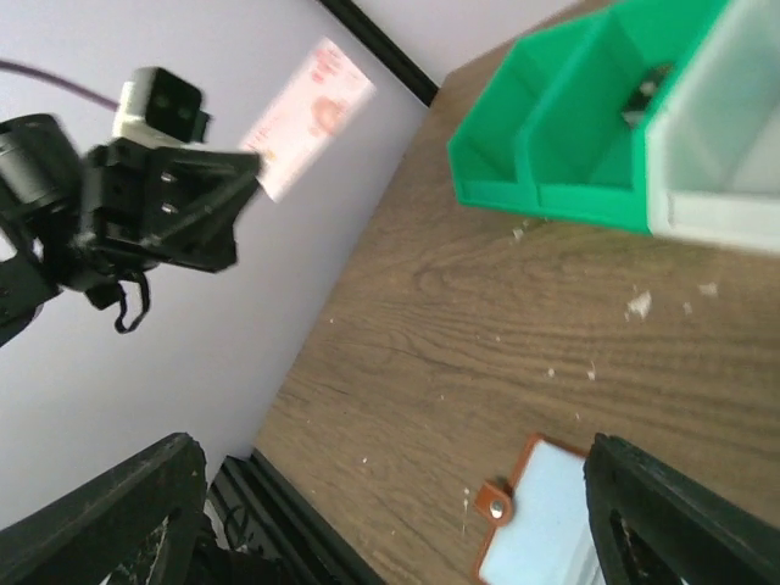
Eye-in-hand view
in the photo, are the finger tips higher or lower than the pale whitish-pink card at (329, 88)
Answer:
Lower
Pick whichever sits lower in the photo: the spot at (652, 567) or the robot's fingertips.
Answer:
The spot at (652, 567)
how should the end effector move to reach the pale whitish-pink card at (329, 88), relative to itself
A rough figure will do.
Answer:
Left 0.04m, up 0.06m, forward 0.21m
